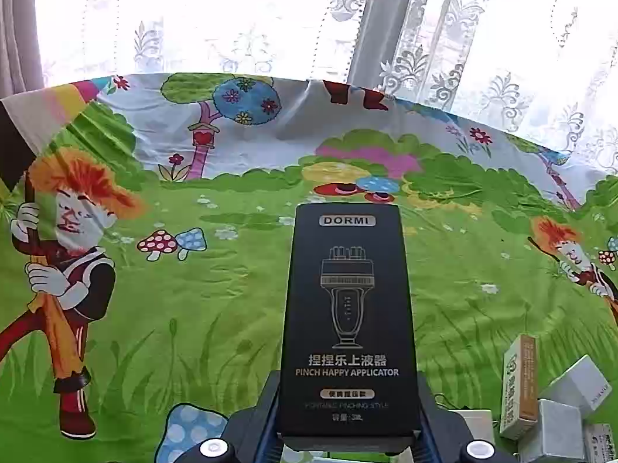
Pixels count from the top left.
**Question:** How do the bright green cartoon cloth and the black box at pixel x=349, y=352 compare, which is closer to the camera? Tell me briefly.
**Answer:** The black box is closer to the camera.

**Question:** I'm about to grab the black box at pixel x=349, y=352. How wide is it, in millimetres? Roughly is fine. Tell me briefly.
**Answer:** 37 millimetres, roughly.

**Question:** Depth to the beige box at pixel x=518, y=388, please. Give it in millimetres. Roughly is fine. Tell me briefly.
**Answer:** Roughly 227 millimetres from the viewpoint.

